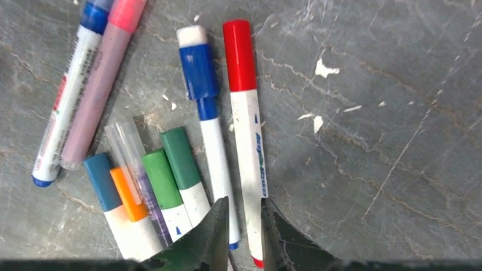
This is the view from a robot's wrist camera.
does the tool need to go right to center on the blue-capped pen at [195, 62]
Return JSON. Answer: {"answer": false}
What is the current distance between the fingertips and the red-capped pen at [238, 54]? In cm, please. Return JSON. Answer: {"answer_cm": 6.8}
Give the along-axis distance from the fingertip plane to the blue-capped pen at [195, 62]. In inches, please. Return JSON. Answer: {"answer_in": 1.7}
